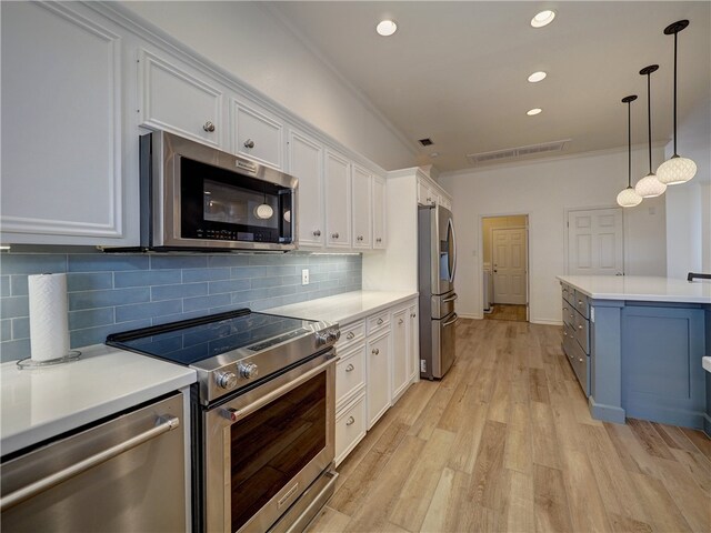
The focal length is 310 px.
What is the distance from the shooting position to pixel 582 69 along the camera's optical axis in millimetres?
3039

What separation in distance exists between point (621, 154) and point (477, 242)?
2.71 metres

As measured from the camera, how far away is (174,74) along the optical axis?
4.23 ft

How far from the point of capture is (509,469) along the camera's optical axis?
185cm

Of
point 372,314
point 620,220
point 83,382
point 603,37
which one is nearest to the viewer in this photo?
point 83,382

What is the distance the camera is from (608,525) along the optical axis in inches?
57.1

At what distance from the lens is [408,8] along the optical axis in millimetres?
2260

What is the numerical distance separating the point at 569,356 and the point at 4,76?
4.64m

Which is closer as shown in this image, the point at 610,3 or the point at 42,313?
the point at 42,313

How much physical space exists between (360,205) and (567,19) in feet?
7.11

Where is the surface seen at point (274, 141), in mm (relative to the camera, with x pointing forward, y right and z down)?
(1798, -474, -736)

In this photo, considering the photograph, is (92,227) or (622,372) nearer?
(92,227)

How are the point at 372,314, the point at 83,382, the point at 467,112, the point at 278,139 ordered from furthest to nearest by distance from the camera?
the point at 467,112 → the point at 372,314 → the point at 278,139 → the point at 83,382

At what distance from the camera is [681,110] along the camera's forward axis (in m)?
3.87

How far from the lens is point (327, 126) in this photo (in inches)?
115

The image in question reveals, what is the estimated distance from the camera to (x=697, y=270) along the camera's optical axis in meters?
5.06

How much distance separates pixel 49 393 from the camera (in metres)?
0.82

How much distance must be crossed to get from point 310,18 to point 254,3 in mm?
418

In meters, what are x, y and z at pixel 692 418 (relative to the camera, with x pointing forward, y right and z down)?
(2.24, 2.48, 1.11)

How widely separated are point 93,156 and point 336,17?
2.14 m

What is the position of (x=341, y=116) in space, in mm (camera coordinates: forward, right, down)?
(3176, -144, -1565)

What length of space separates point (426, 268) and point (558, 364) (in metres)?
2.07
